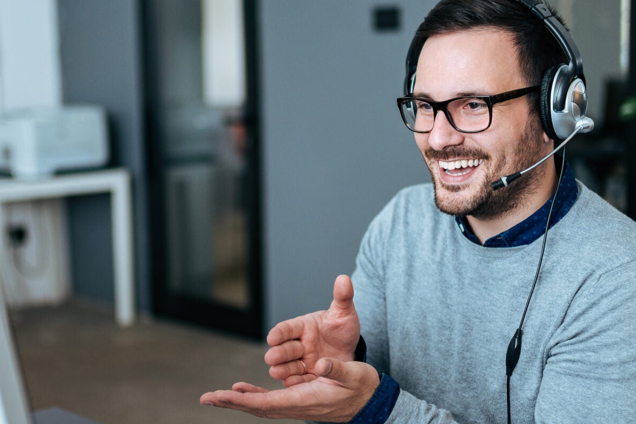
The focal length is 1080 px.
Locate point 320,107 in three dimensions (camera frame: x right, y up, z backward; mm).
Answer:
(8, 424, -4417)

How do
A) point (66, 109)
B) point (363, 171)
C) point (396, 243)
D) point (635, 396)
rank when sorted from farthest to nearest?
point (66, 109) → point (363, 171) → point (396, 243) → point (635, 396)

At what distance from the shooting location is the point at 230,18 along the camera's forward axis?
15.9 ft

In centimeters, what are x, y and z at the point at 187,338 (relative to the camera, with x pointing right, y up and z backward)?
(-60, -58, -495)

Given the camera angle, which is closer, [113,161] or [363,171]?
[363,171]

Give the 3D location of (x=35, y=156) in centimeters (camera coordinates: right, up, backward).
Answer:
(-128, 25, -489)

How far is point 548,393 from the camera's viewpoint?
1303 mm

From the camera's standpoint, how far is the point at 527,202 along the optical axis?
58.1 inches

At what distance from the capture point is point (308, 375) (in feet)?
4.14

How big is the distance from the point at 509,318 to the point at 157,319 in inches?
160

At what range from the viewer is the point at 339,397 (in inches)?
44.5

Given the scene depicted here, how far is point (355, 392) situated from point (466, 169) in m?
0.43

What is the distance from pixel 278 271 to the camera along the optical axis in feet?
15.5

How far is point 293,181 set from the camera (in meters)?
4.60

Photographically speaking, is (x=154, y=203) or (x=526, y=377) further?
(x=154, y=203)

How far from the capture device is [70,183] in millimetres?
5007

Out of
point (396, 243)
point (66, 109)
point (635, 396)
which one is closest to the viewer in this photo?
point (635, 396)

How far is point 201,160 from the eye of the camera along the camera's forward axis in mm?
5117

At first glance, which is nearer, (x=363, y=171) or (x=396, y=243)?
(x=396, y=243)

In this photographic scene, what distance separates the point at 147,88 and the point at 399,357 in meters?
3.89

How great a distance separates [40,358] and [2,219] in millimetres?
1107

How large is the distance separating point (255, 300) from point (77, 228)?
140 centimetres

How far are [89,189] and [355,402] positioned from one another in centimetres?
411
